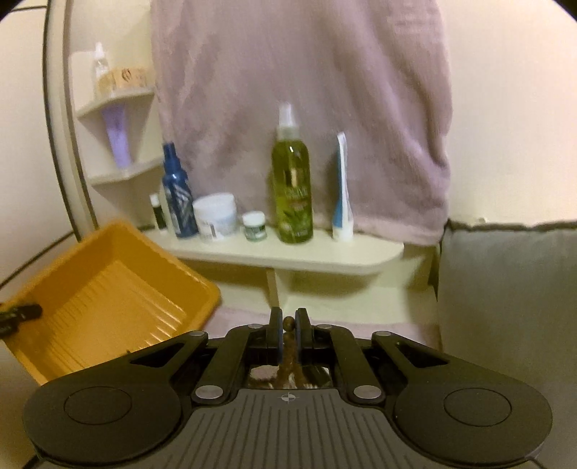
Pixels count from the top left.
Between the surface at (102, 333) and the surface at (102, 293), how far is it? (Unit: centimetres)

They're about 6.8 cm apart.

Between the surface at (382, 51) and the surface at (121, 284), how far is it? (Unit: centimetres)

They're about 48.9 cm apart.

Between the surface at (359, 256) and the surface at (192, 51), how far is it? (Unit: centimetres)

They're about 37.5 cm apart.

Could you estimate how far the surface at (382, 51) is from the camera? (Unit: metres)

0.246 m.

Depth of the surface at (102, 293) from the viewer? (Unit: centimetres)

Roughly 33.5 cm.

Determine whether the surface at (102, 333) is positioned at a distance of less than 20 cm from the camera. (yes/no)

No

